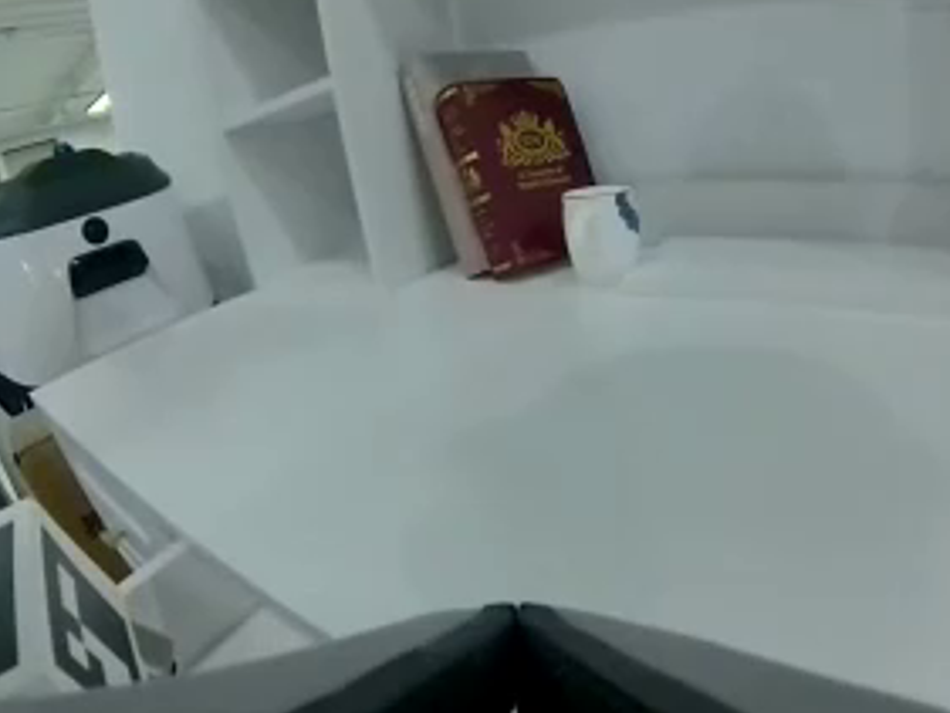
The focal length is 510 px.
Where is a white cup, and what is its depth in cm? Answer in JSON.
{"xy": [596, 228], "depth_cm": 48.2}
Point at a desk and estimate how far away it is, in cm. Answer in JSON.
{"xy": [779, 437], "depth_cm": 24.9}
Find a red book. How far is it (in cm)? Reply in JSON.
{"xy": [518, 126], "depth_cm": 57.3}
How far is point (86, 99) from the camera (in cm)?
395.8
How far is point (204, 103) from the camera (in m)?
0.66
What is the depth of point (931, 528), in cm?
17.3
